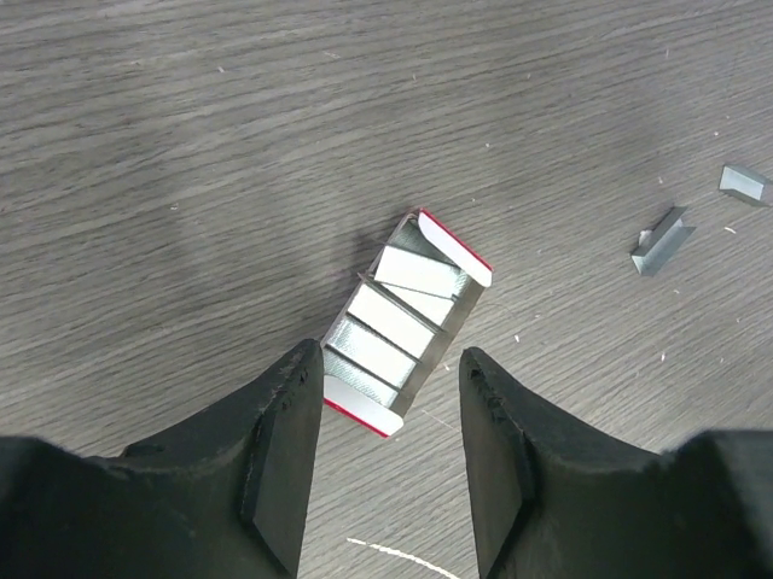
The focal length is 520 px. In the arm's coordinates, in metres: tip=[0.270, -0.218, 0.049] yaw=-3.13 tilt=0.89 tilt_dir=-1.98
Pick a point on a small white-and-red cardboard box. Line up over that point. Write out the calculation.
Small white-and-red cardboard box: at (426, 280)
Going straight down, the gripper lands at: (347, 338)
Gap right in the image ≈ 0.026 m
Gap up in the image ≈ 0.020 m
Image right, in the arm's axes = (cos(yaw), sin(yaw)) = (cos(-3.13), sin(-3.13)) = (-1.000, -0.012)
Image up, in the arm's axes = (-sin(yaw), cos(yaw)) = (0.012, -1.000)
Move = gap right × image right + gap up × image up = 0.026 × (-1.000, -0.012) + 0.020 × (0.012, -1.000) = (-0.026, -0.020) m
Target = tip + move = (0.270, -0.218) + (-0.026, -0.020) = (0.244, -0.238) m
Distance to move = √((-0.026)² + (-0.020)²) = 0.033 m
Lined up already (within 0.02 m)? 0.033 ≥ 0.02, so no
